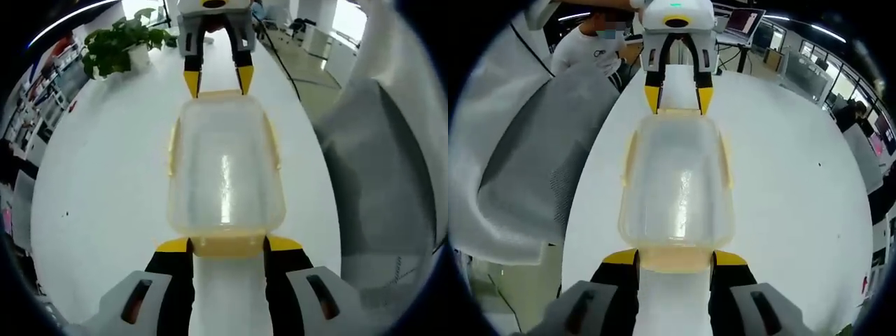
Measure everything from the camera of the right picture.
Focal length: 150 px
**Question:** Tell me how far it is between the point at [665, 288] and the desk near [791, 182].
**Answer:** Approximately 30.7cm.

**Question:** Please report the distance between the lens and the desk near [791, 182].
**Answer:** Approximately 23.8cm.

**Question:** Depth check: which is nearer the camera, the point at [612, 92] or the point at [665, 288]?
**Answer:** The point at [665, 288].

**Question:** Out of the point at [681, 223] and the point at [596, 186], which one is the farther away?
**Answer:** The point at [596, 186].

**Question:** Tell me: the point at [606, 162] or the point at [738, 241], which is nearer the camera?
**Answer:** The point at [738, 241].

**Question:** Depth to the point at [573, 211], please.
**Answer:** Approximately 21.0cm.

